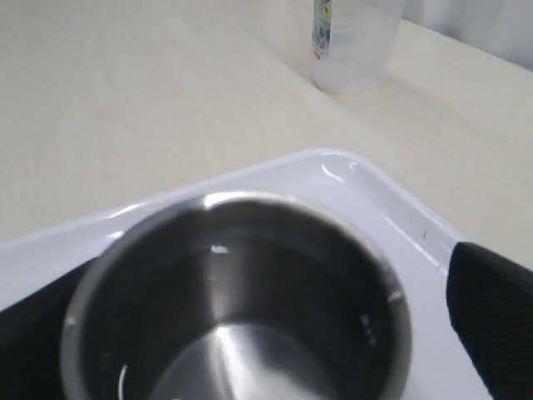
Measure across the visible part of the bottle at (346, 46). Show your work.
True size ≈ 6.9 cm
Edges: (313, 46), (392, 46)
Apparent size = 392 − 313 = 79 px
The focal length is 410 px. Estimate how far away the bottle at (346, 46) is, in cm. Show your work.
Depth = focal length × true size / apparent size = 410 × 6.9 / 79 = 35.8 cm
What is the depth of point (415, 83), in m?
0.385
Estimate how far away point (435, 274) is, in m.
0.202
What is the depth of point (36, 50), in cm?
43.3
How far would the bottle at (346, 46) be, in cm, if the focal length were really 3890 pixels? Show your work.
Depth = focal length × true size / apparent size = 3890 × 6.9 / 79 = 339.8 cm
